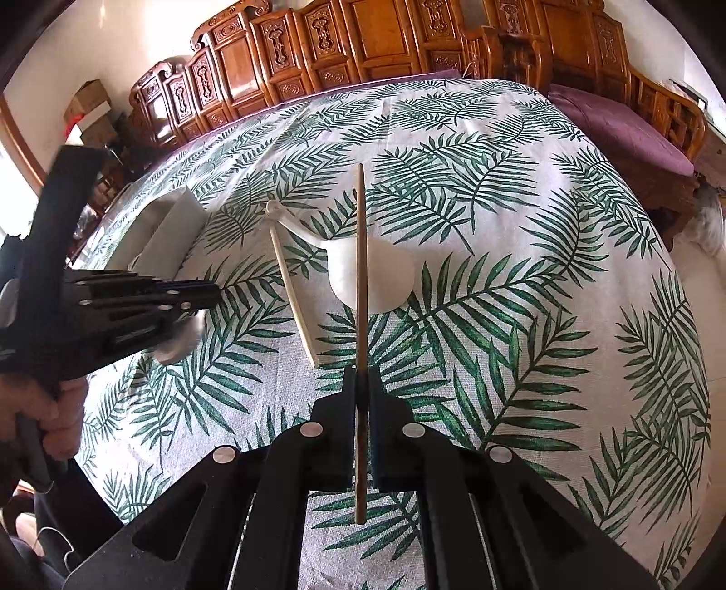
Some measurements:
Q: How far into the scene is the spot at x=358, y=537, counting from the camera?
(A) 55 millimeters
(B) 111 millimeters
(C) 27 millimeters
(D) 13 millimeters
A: (B) 111 millimeters
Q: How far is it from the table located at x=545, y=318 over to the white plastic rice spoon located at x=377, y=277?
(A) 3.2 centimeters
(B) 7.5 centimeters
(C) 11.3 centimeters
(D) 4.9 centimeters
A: (C) 11.3 centimeters
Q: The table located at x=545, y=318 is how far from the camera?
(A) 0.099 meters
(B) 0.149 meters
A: (B) 0.149 meters
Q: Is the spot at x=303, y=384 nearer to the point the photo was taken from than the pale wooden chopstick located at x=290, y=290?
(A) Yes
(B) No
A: (A) Yes
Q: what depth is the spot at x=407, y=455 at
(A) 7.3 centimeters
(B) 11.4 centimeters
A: (A) 7.3 centimeters
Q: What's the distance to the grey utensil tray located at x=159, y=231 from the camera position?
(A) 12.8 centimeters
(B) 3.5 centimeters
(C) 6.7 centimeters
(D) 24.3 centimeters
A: (D) 24.3 centimeters
